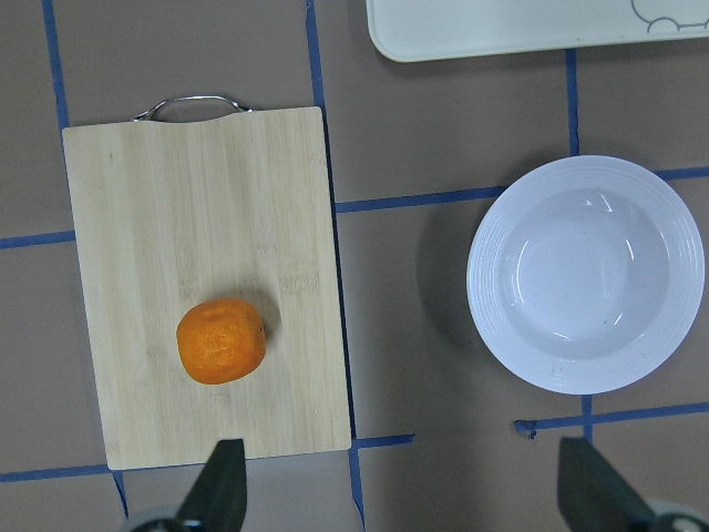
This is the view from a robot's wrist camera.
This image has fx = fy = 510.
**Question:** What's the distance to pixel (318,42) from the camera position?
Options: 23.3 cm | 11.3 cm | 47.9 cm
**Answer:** 47.9 cm

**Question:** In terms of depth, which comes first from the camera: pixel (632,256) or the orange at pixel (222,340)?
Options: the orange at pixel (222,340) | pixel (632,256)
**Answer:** the orange at pixel (222,340)

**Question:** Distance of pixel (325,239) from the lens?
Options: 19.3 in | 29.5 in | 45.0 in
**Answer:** 19.3 in

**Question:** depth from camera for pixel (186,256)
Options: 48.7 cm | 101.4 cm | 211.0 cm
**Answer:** 48.7 cm

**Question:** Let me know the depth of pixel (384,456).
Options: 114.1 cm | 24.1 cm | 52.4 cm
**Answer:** 52.4 cm

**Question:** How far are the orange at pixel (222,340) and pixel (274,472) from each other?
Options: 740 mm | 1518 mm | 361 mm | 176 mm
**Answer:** 176 mm

